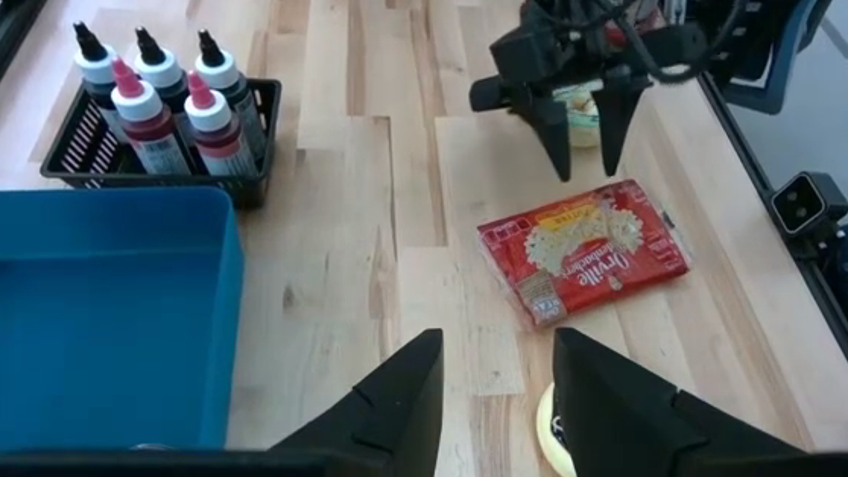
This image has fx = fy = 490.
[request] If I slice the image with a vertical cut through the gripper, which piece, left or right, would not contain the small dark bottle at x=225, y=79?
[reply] right
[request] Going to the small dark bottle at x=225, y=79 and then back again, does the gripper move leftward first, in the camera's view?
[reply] yes
